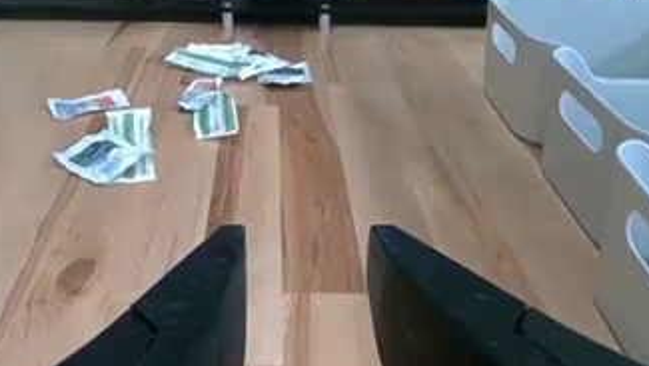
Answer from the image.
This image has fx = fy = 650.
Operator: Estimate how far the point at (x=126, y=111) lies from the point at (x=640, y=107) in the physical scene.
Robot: 37.4 cm.
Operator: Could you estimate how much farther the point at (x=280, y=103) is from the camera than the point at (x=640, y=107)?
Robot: 7.2 cm.
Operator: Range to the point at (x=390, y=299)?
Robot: 9.4 cm.
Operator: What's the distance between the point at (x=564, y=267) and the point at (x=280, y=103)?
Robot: 26.1 cm.
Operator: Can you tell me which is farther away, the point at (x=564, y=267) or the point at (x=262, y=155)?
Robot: The point at (x=262, y=155).
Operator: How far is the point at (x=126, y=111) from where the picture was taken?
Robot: 49.8 cm.
